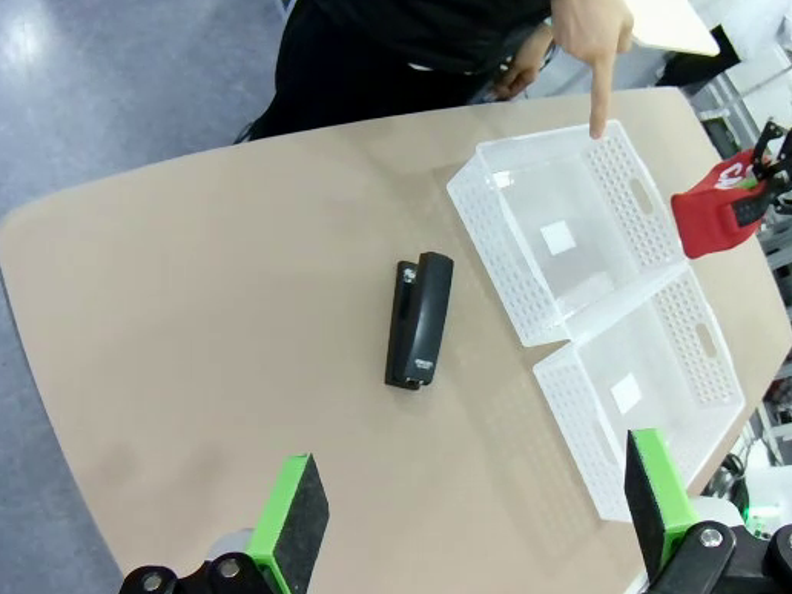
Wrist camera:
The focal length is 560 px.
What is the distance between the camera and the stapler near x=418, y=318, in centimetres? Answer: It's 46.2 centimetres away.
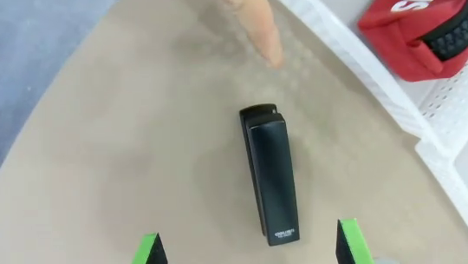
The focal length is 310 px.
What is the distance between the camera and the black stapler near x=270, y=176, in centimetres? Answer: It's 23.1 centimetres away.
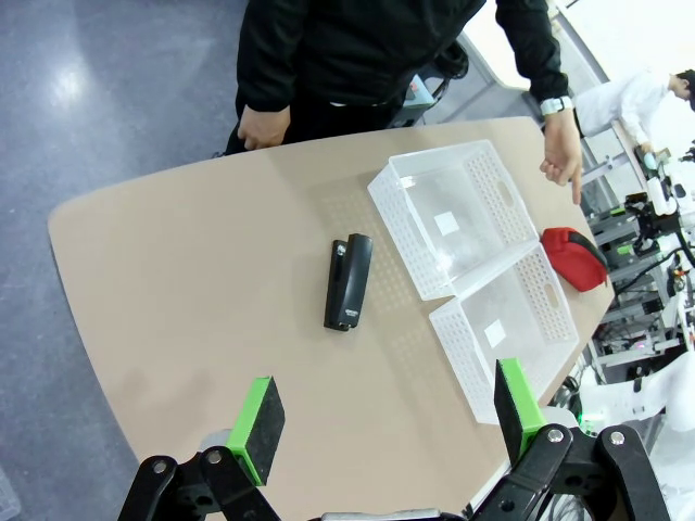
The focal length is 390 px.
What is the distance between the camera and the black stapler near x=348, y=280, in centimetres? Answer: It's 46.1 centimetres away.
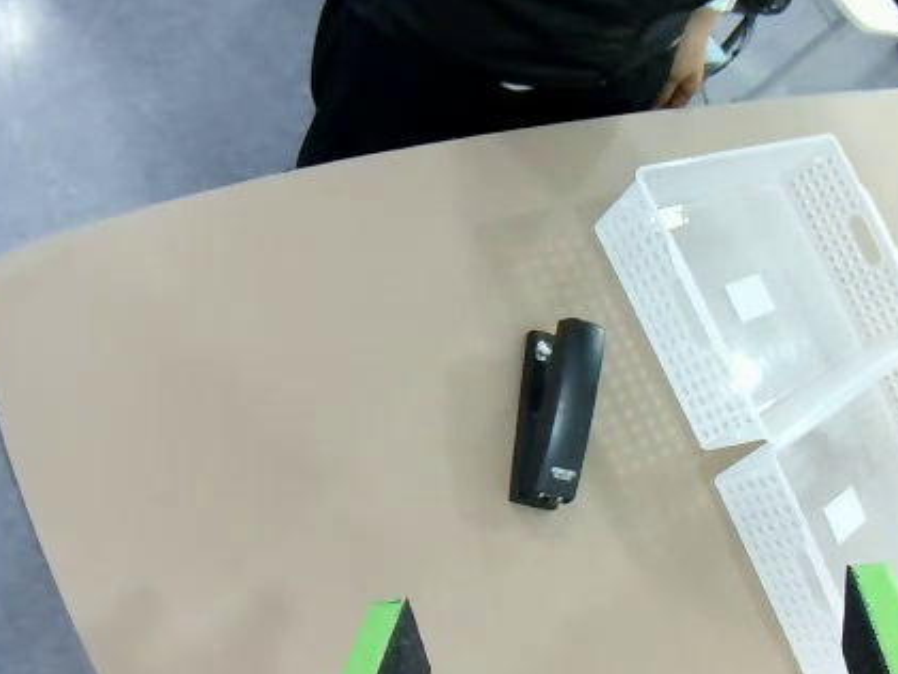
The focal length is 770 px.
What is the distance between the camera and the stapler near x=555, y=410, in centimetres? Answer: It's 46.2 centimetres away.
